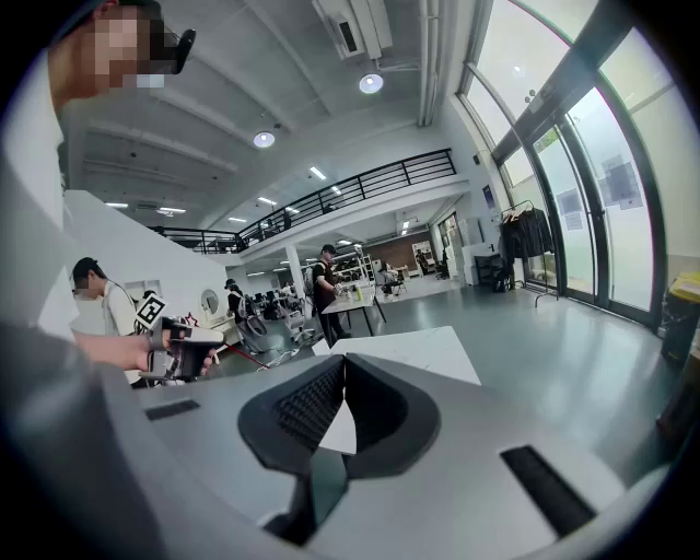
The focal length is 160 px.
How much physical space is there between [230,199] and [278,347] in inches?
250.17

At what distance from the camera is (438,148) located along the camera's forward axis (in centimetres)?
357.1

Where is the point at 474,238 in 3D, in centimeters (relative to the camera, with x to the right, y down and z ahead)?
(315.3, -94.4, 352.7)

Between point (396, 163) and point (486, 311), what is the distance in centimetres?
417.5

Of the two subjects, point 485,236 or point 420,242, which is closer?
point 485,236

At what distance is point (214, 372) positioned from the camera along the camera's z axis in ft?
7.339

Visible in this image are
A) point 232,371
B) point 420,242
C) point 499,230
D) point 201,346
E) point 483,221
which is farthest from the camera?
point 420,242

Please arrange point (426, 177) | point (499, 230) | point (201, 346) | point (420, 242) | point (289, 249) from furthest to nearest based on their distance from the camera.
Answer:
point (420, 242), point (289, 249), point (426, 177), point (499, 230), point (201, 346)

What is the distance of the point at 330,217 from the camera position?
4420 mm

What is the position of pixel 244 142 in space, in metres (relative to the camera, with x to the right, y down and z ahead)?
(-3.298, -4.241, 3.859)

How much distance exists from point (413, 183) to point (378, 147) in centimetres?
158.9

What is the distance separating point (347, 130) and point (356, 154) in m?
0.814

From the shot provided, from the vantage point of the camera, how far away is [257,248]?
5239 millimetres

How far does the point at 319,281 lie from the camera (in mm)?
2481

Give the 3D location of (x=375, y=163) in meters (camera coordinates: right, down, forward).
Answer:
(0.784, -3.281, 4.225)

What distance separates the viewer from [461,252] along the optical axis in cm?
413.0

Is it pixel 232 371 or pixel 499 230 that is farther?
pixel 499 230

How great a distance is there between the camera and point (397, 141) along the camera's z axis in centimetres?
390.8

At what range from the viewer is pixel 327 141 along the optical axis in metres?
4.257

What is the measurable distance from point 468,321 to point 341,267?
3590 millimetres

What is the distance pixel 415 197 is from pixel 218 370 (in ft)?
18.712

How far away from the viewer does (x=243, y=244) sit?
5.734 metres

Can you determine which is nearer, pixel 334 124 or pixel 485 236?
pixel 485 236
